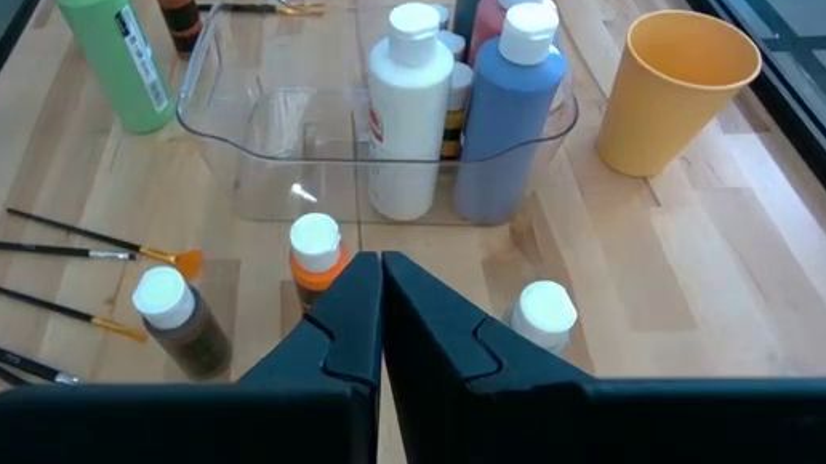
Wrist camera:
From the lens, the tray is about 339 mm away.
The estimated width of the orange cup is 79 mm.
